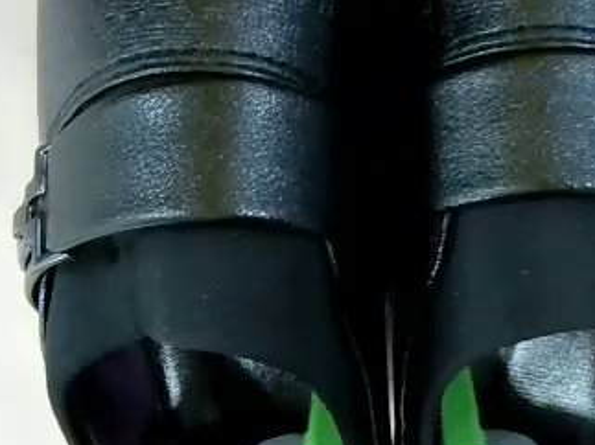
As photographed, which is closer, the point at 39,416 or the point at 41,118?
the point at 41,118

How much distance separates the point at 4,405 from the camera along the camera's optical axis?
241 mm

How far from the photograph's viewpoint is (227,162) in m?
0.097

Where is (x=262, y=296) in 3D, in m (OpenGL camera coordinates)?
(-0.005, -0.011, -0.096)

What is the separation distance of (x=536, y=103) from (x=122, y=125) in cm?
6.3

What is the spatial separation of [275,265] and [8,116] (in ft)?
0.434

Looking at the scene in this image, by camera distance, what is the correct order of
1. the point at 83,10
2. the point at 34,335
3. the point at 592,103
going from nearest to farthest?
1. the point at 592,103
2. the point at 83,10
3. the point at 34,335

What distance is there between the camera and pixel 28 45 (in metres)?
0.180

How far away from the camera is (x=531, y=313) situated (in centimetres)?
8.8

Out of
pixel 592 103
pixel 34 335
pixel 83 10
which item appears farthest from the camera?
pixel 34 335

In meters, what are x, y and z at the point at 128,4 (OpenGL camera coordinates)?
(-0.029, 0.036, -0.105)

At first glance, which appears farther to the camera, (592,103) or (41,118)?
(41,118)

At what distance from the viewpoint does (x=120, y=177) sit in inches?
3.97

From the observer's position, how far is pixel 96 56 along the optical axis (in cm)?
10.8

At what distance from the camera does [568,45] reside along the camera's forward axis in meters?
0.090

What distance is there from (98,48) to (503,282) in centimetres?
7.5

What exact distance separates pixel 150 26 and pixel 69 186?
29mm

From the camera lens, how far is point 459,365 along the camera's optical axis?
95mm

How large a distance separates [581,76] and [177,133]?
2.37 inches

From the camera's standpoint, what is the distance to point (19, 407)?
24.0 centimetres

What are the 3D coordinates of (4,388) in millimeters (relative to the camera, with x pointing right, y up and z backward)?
(-115, -63, -237)

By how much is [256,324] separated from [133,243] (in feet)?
0.075

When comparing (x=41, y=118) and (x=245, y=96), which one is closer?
(x=245, y=96)
